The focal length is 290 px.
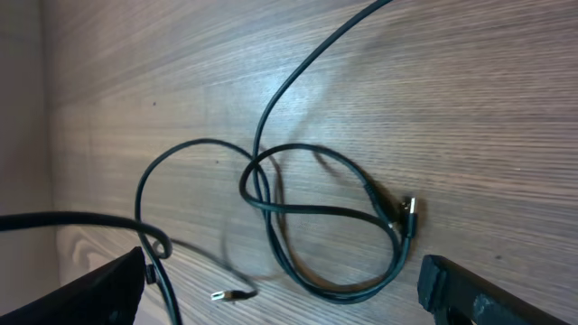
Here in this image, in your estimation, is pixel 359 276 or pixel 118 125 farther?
pixel 118 125

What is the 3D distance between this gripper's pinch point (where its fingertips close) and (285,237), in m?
0.221

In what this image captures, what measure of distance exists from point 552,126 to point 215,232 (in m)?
0.343

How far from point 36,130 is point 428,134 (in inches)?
34.64

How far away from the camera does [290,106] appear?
0.967ft

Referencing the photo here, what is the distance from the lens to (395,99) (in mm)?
235

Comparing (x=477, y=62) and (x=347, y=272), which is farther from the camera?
(x=347, y=272)

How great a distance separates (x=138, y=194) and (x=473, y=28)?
1.621 feet

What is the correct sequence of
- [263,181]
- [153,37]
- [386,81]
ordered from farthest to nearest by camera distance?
[153,37], [263,181], [386,81]

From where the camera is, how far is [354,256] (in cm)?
26.6

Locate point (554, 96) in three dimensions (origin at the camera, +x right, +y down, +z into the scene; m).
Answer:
(0.165, -0.040, 0.178)

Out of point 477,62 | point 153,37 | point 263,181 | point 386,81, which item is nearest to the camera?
point 477,62

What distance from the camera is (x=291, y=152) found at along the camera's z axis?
29.9 centimetres

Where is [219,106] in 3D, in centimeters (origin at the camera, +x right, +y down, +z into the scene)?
(-8.2, -6.8, 35.7)

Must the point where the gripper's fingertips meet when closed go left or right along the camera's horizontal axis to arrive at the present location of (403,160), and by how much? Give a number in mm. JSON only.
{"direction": "right", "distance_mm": 94}

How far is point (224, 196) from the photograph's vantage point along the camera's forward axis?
0.362 meters

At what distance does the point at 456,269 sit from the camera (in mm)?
80

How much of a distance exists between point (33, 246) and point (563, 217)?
99.0 cm

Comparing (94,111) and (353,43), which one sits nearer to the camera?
(353,43)

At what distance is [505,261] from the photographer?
200 mm

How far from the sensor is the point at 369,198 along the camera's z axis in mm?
253

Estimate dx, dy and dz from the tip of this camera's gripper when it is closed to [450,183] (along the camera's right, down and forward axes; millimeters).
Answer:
(122, -19, 121)

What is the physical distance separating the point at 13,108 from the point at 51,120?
7.1 cm

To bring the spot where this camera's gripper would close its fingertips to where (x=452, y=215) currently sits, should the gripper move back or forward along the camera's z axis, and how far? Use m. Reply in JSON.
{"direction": "forward", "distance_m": 0.122}

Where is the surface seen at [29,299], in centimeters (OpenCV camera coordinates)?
(-64.3, 34.5, 72.8)

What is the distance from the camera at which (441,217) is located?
8.71 inches

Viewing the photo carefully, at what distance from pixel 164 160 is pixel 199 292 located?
0.196m
